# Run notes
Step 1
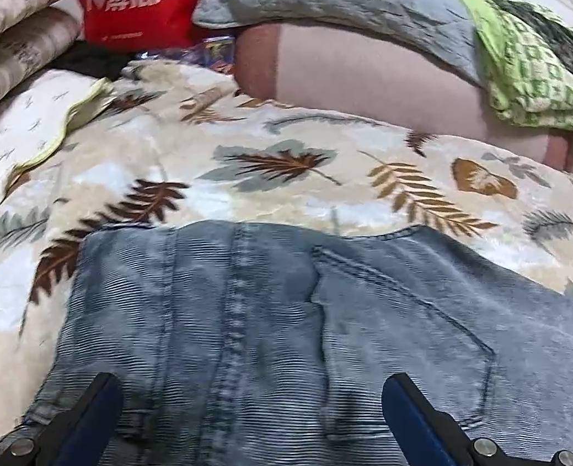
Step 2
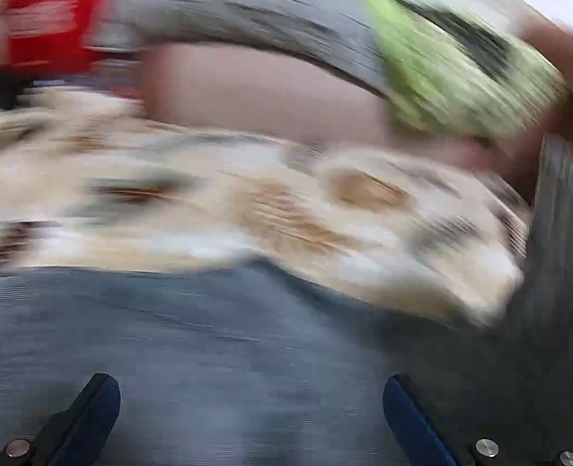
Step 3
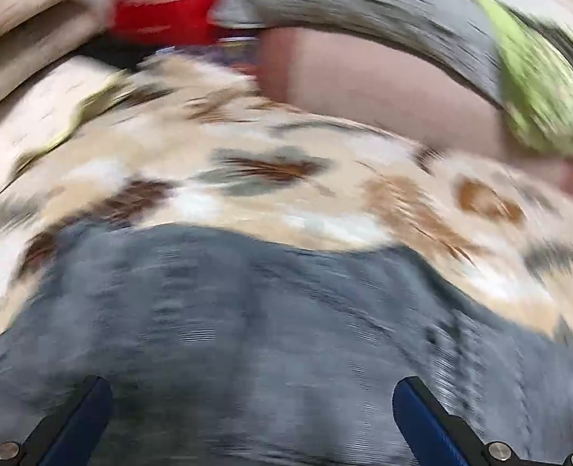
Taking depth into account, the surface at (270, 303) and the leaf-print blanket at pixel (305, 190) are 19.7 cm apart.
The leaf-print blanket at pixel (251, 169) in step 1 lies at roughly 37.0 cm from the camera.
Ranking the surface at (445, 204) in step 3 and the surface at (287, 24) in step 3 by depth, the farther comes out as the surface at (287, 24) in step 3.
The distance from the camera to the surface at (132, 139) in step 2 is 51.0 cm.
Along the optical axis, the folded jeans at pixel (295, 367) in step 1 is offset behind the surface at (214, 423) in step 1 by 2.7 cm.
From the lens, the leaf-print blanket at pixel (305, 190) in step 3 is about 36.4 cm away.
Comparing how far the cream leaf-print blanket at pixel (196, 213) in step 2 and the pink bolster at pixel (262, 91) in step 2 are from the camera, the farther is the pink bolster.
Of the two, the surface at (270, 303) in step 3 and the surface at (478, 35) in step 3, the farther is the surface at (478, 35) in step 3.
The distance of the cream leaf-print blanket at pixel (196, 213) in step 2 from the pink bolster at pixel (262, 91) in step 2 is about 37.5 cm.
